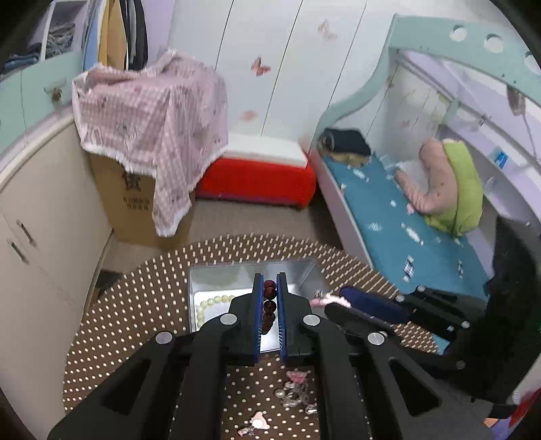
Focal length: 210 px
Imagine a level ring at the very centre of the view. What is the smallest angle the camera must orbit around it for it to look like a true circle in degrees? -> 46
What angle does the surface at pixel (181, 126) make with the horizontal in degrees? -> 82
